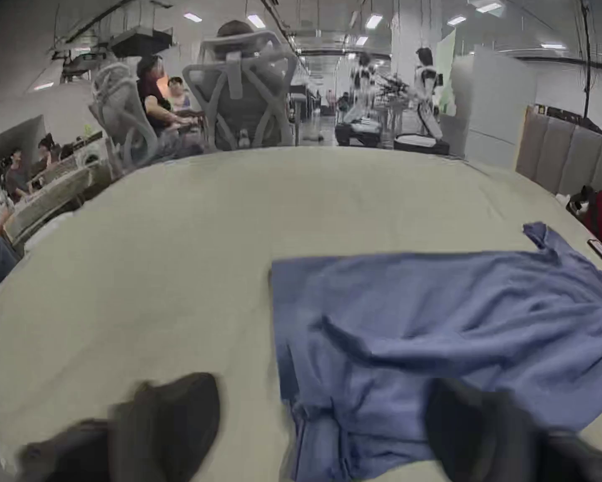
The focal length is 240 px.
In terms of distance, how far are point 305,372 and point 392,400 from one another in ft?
0.226

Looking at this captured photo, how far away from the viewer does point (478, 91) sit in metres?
2.023

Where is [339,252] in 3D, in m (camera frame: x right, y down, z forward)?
(0.050, 0.015, 0.304)

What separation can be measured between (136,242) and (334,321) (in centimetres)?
37.4

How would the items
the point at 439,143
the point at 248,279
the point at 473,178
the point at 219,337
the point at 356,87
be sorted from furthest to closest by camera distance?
the point at 356,87 → the point at 439,143 → the point at 473,178 → the point at 248,279 → the point at 219,337

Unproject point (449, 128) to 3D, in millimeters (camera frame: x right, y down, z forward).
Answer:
(2122, -1740, 2847)

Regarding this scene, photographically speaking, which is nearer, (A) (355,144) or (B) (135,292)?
(B) (135,292)

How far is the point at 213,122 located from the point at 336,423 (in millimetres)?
1318

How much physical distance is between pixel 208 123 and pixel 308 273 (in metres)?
1.198

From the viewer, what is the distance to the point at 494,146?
230.2 cm

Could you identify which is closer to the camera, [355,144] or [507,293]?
[507,293]

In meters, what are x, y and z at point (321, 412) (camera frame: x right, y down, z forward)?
(0.012, 0.116, 0.133)

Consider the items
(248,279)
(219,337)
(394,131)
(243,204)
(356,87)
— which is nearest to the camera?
(219,337)

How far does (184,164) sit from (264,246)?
2.633ft

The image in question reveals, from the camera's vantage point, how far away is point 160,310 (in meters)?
0.230

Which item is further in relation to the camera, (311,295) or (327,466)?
(311,295)

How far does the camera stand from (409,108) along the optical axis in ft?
9.528

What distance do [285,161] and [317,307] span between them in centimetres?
62.4

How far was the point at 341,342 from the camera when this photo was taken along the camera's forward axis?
0.182 metres

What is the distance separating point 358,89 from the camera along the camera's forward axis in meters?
3.089

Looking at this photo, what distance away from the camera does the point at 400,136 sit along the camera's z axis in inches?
107.44

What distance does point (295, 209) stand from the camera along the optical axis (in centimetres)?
42.6

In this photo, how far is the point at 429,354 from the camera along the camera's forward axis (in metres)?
0.154
